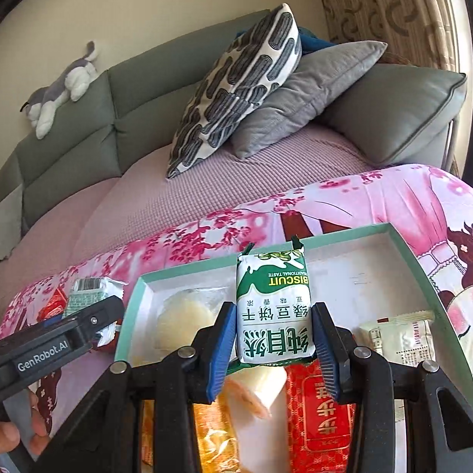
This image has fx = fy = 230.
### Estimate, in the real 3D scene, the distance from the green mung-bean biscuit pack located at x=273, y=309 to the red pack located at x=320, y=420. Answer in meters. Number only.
0.095

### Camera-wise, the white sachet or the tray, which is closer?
white sachet

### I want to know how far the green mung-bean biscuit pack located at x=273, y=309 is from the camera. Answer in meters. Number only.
0.116

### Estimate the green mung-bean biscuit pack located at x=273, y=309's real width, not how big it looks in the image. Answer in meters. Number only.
0.039

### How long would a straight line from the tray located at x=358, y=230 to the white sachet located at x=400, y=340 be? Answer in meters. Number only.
0.119

